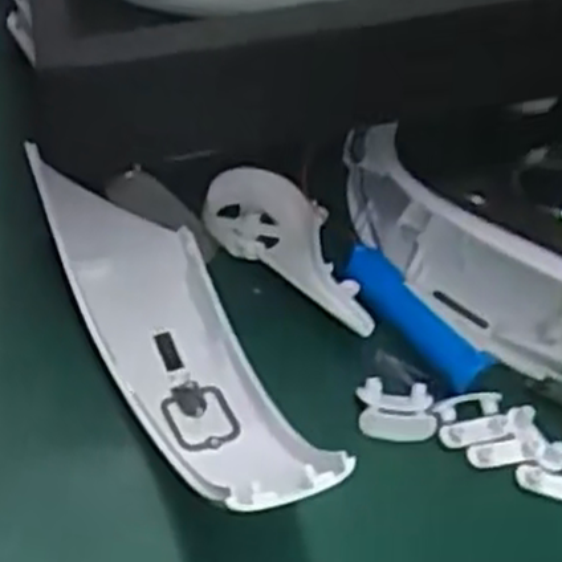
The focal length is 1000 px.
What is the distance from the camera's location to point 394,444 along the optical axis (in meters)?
0.365

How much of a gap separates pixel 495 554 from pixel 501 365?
0.250ft

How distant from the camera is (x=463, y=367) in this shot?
37.4 cm

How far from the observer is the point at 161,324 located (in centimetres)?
37.1

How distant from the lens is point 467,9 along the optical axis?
0.322 meters

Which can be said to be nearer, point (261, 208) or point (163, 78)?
point (163, 78)

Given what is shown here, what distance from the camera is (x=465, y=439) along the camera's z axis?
369 mm

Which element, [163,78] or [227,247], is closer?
[163,78]

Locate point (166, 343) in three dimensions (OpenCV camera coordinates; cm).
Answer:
(-4.3, 2.3, 37.1)

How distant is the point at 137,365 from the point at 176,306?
28mm

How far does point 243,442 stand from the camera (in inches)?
13.31

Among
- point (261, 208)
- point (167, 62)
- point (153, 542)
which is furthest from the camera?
point (261, 208)

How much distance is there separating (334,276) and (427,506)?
95mm

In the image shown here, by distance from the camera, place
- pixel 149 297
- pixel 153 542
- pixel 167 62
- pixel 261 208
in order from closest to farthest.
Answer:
pixel 167 62
pixel 153 542
pixel 149 297
pixel 261 208

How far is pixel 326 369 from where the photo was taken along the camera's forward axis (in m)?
0.379

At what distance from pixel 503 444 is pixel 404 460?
3.7 centimetres

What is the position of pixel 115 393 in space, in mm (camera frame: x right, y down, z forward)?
(-58, 39, 348)

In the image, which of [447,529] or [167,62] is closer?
[167,62]

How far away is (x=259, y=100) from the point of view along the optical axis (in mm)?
335

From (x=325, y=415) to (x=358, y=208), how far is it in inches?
4.37

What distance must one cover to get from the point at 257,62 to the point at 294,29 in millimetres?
15

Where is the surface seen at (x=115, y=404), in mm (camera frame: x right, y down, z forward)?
(-58, 44, 347)

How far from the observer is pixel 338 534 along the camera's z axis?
34.5cm
